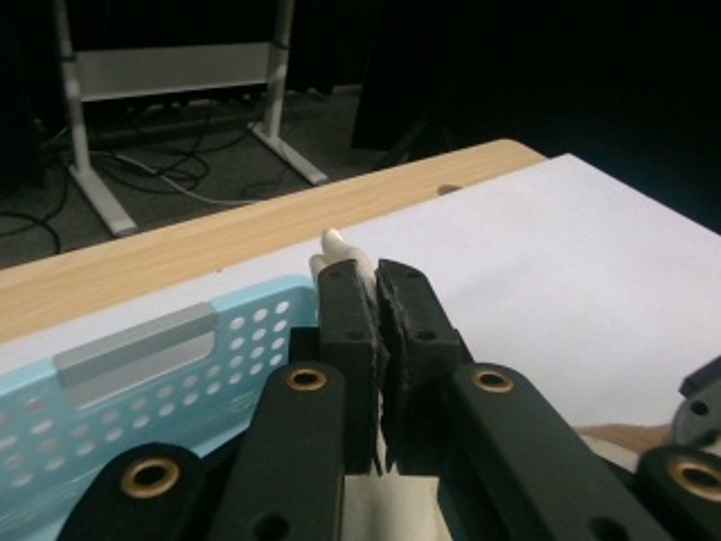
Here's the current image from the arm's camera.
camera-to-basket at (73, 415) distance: 232 millimetres
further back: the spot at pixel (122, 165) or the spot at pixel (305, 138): the spot at pixel (305, 138)
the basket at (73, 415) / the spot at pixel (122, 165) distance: 1658 millimetres
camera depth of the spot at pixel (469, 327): 423 millimetres
